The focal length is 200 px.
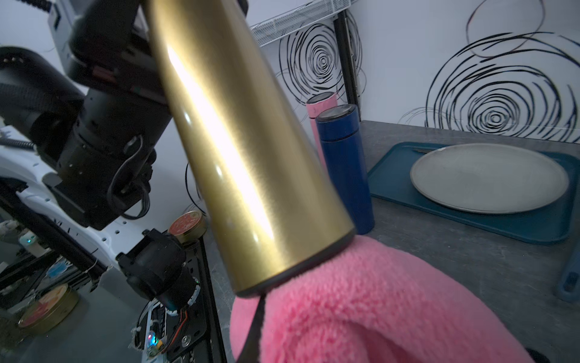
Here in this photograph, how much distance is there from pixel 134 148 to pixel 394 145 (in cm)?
58.7

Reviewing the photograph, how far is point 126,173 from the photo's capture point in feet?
0.620

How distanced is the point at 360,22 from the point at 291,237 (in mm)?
845

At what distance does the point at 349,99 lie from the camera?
2.724ft

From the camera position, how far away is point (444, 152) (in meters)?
0.455

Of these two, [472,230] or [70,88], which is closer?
[70,88]

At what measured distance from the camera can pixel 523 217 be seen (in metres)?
0.303

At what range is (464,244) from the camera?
0.309m

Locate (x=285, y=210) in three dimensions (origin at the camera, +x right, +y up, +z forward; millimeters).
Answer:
(0, -11, 81)

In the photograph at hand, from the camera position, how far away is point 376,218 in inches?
15.99

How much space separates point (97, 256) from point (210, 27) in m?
0.762

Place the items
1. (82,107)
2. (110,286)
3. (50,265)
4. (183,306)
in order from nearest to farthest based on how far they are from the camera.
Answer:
(82,107)
(183,306)
(110,286)
(50,265)

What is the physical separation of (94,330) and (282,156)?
61.3 centimetres

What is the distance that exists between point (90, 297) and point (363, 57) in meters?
1.079

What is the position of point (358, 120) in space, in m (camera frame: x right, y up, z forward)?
(0.110, 0.083, 0.301)

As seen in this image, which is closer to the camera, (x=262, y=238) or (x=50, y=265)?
(x=262, y=238)

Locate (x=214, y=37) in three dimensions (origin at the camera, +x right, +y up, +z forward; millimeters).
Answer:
(-34, 64, 98)

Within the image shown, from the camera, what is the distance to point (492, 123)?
505mm

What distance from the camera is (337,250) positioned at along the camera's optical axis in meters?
0.079

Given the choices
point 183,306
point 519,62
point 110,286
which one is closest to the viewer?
point 183,306

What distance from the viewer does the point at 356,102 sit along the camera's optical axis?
0.828 metres

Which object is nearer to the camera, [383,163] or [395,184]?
[395,184]

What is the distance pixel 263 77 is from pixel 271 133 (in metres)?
0.030
